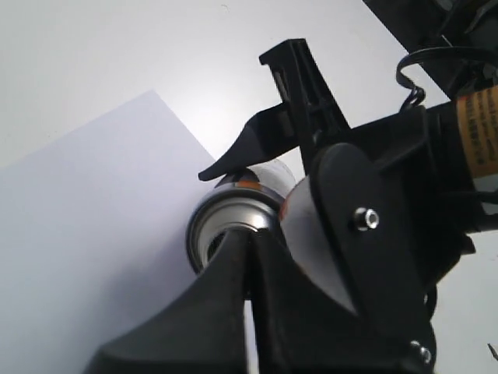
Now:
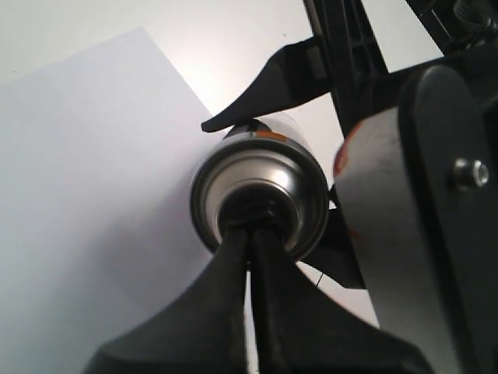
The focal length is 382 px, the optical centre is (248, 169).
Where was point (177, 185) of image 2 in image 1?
[179, 229]
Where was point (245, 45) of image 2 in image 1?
[242, 101]
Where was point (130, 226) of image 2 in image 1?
[137, 267]
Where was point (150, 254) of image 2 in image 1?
[155, 292]
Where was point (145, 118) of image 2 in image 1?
[152, 171]
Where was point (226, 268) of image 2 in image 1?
on the gripper
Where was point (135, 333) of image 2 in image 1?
on the gripper
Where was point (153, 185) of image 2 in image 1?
[158, 230]
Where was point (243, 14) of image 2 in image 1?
[240, 74]
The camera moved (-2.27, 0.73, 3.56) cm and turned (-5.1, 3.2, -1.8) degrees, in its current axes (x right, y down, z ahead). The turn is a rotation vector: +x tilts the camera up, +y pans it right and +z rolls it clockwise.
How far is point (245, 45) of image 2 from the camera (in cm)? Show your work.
In image 1: (242, 101)
Lens distortion: small
Without the rotation = (242, 101) rotated by (5.1, -3.2, 1.8) degrees = (223, 65)
Disparity in x = 223 - 245 = -22 px
Pixels from centre = 223 - 248 = -25 px
Depth = (focal length * move right - pixels from centre * move ahead) / disparity = (382 * (-2.27) - (-25) * 3.56) / (-22) = (-867.14 - (-89)) / (-22) = -778.14 / (-22) = 35.4 cm
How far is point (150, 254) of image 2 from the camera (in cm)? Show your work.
In image 1: (155, 292)
Lens distortion: small
Without the rotation = (155, 292) rotated by (5.1, -3.2, 1.8) degrees = (131, 254)
Disparity in x = 131 - 150 = -19 px
Pixels from centre = 131 - 248 = -117 px
Depth = (focal length * move right - pixels from centre * move ahead) / disparity = (382 * (-2.27) - (-117) * 3.56) / (-19) = (-867.14 - (-416.52)) / (-19) = -450.62 / (-19) = 23.7 cm
